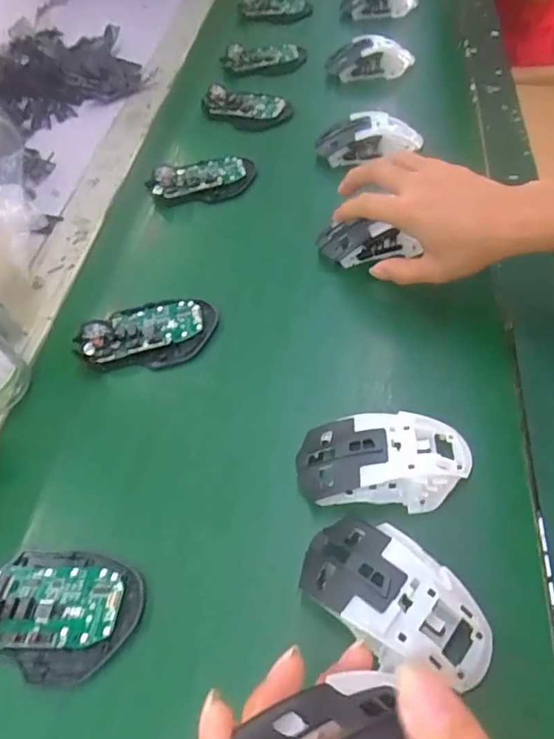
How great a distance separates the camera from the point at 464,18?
75.7 centimetres

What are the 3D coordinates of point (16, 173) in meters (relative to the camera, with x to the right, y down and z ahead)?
(-0.241, -0.185, 0.545)

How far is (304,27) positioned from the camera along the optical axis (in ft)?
2.620

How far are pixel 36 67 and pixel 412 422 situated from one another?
2.463ft

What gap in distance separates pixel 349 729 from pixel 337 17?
2.946 ft

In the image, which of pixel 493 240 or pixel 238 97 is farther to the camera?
pixel 238 97

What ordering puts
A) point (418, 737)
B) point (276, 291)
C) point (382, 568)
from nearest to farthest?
1. point (418, 737)
2. point (382, 568)
3. point (276, 291)

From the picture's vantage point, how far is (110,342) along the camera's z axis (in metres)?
0.471

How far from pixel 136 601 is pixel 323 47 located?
0.754 meters

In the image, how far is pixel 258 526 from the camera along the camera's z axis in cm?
45.2

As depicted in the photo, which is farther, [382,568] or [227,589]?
[227,589]

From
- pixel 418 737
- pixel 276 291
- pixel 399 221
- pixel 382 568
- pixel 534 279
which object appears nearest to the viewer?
pixel 418 737

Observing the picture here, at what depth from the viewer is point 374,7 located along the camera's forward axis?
0.774 meters

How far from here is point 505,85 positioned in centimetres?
64.3

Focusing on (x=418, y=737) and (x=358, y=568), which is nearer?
(x=418, y=737)

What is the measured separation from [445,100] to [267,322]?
394mm

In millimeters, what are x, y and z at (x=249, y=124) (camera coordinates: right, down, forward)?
(-28, -295, 655)

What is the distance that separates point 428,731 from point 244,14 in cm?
94.3

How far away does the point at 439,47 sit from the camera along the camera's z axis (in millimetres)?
732

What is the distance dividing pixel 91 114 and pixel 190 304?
0.400 m

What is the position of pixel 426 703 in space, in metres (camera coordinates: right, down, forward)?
(0.047, 0.103, 0.163)

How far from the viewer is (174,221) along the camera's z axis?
0.608 metres

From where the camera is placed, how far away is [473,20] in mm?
753
